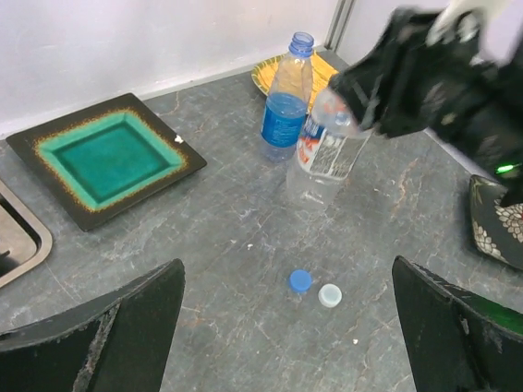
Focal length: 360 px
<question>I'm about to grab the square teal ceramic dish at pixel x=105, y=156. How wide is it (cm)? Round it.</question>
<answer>About 20cm, judging by the image.</answer>
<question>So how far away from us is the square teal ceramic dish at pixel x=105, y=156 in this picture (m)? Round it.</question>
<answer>Around 0.56m.</answer>
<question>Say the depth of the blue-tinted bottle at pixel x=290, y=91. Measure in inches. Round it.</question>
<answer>21in.</answer>
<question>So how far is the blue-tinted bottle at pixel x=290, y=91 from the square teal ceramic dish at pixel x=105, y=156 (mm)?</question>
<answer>About 301mm apart.</answer>
